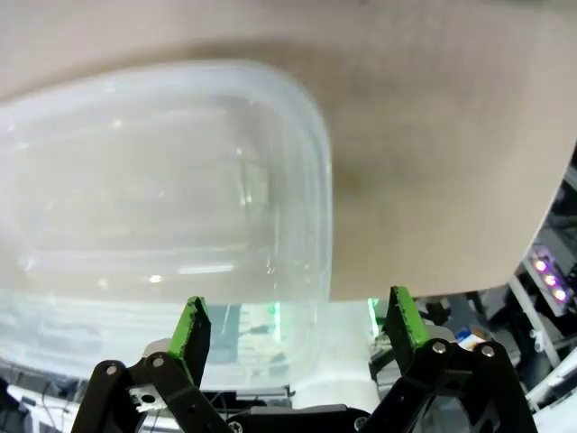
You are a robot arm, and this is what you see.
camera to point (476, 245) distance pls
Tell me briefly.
It's roughly 27.8cm from the lens.
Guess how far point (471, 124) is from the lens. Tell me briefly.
Roughly 20.5cm from the viewpoint.
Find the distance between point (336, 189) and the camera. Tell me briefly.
I'd say 23.4cm.
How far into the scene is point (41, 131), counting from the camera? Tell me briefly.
Estimated at 18.7cm.
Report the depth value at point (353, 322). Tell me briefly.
Depth: 41.3cm.
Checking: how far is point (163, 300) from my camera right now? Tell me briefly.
Looks like 29.6cm.
